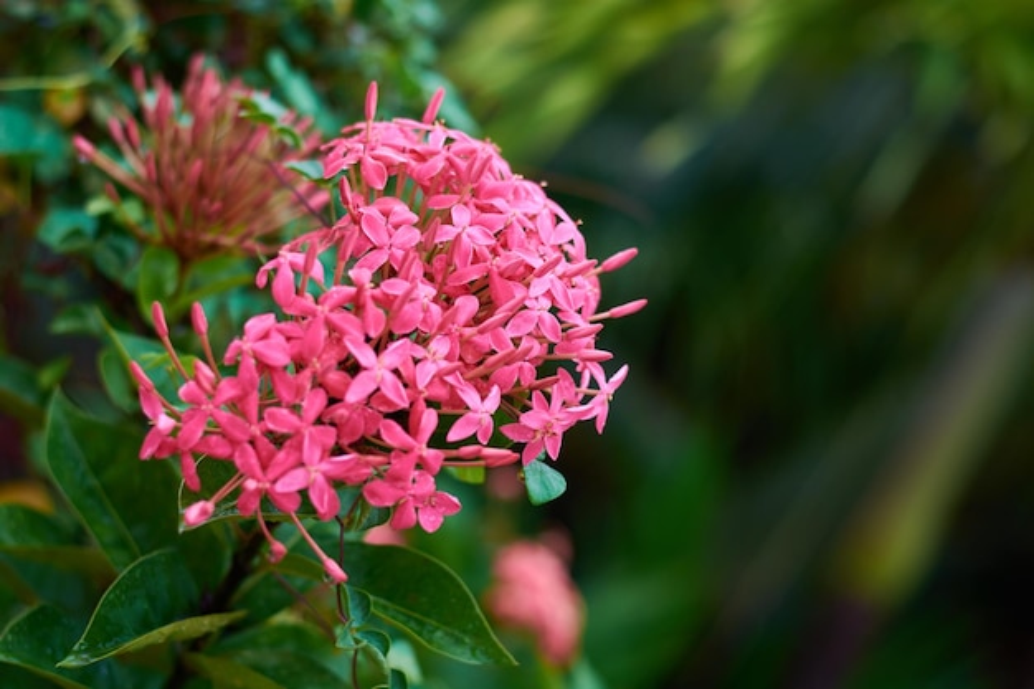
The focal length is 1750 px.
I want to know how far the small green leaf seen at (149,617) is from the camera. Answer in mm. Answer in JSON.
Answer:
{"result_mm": 407}
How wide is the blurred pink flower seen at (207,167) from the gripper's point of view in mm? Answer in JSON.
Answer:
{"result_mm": 58}
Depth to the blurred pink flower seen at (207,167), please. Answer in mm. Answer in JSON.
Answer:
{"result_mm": 476}
